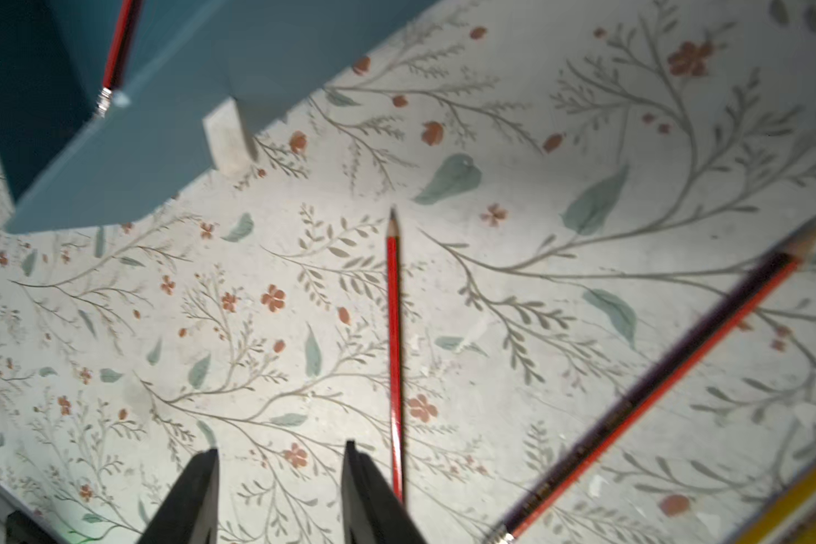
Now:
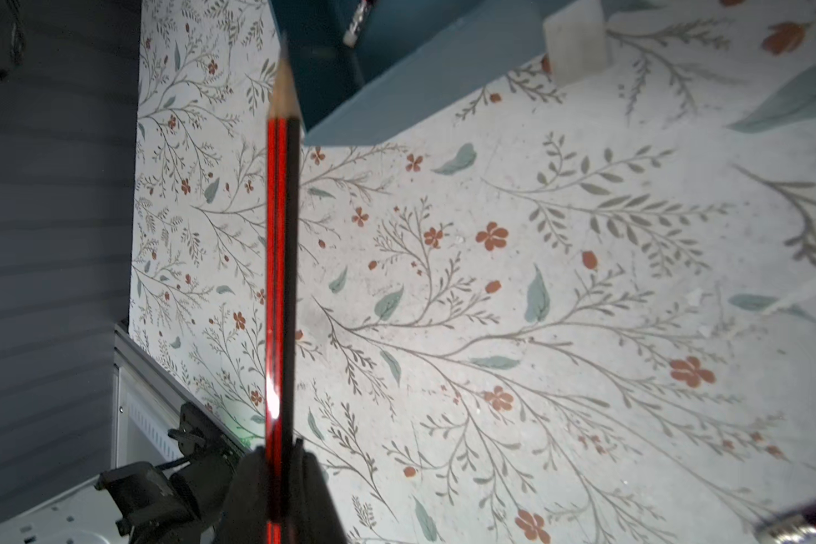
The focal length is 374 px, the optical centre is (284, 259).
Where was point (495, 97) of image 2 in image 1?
[261, 172]
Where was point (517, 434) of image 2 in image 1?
[313, 489]
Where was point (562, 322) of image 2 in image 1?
[332, 374]
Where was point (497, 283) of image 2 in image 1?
[282, 342]
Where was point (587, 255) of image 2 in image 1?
[341, 311]
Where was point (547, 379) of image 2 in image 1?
[328, 430]
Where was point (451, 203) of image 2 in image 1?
[239, 268]
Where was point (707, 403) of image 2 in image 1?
[436, 435]
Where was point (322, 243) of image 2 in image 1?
[137, 314]
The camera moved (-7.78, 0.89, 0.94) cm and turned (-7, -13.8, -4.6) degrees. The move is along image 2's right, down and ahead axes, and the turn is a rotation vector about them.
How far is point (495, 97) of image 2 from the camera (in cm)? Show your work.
In image 1: (261, 172)
Lens distortion: small, but non-square pixels can throw off triangulation
Estimated depth ≈ 22.2 cm
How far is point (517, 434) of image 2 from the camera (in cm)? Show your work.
In image 1: (313, 489)
Lens distortion: small, but non-square pixels can throw off triangulation
Estimated depth ≈ 23.1 cm
